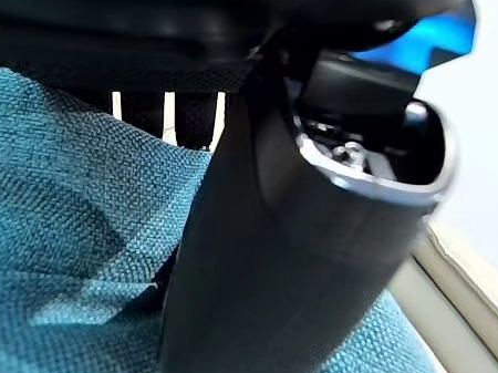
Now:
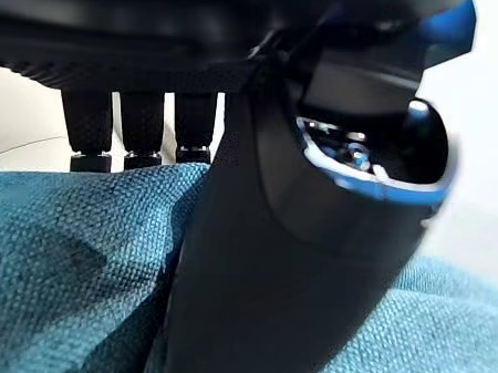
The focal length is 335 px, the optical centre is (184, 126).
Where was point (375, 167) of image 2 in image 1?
on the gripper
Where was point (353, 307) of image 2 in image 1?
on the gripper
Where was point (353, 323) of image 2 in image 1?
on the gripper
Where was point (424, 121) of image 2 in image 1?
on the gripper
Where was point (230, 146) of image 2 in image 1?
on the gripper
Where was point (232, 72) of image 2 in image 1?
on the gripper
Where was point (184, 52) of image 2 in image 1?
on the gripper
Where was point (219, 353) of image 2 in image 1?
moved
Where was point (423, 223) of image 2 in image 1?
on the gripper
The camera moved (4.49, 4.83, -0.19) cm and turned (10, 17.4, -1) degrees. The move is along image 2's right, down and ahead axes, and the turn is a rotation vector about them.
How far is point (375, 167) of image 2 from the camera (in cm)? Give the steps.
Match in image 1: it moves with the camera, so can't triangulate
Estimated depth ≈ 5.8 cm
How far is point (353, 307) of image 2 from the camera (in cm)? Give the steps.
Match in image 1: it moves with the camera, so can't triangulate
Estimated depth ≈ 6.7 cm
